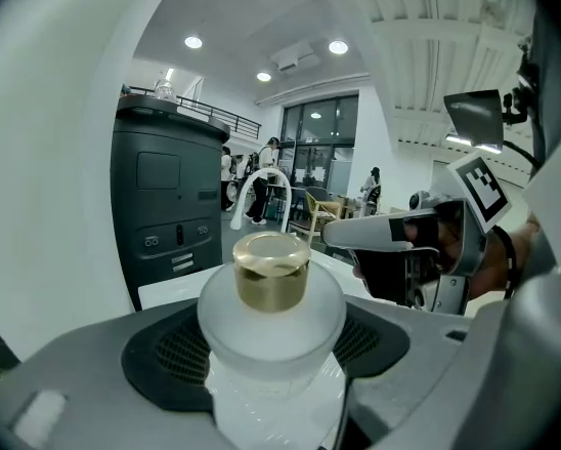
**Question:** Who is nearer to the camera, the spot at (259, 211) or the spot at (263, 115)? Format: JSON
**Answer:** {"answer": "spot at (259, 211)"}

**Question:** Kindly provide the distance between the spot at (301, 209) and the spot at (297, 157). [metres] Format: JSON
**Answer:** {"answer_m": 3.71}

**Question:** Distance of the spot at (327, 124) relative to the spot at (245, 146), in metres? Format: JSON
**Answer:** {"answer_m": 3.05}

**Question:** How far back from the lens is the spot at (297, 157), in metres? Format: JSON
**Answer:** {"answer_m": 5.49}

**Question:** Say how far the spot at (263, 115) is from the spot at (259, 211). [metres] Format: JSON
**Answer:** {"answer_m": 5.23}

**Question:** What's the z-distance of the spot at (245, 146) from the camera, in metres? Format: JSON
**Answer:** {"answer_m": 5.39}

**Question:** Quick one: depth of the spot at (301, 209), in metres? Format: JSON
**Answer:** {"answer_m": 2.56}

